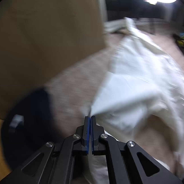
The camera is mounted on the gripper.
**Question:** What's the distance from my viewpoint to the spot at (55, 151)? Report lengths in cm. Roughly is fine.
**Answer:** Approximately 6 centimeters.

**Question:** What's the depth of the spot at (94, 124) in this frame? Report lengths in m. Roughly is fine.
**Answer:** Approximately 0.10 meters.

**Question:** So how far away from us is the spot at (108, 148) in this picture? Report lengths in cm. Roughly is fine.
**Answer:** Approximately 6 centimeters.

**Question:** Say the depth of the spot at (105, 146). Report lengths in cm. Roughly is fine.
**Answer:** Approximately 7 centimeters.

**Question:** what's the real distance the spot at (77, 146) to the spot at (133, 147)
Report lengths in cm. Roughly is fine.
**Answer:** Approximately 5 centimeters.

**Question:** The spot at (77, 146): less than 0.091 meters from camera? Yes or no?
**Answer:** Yes.

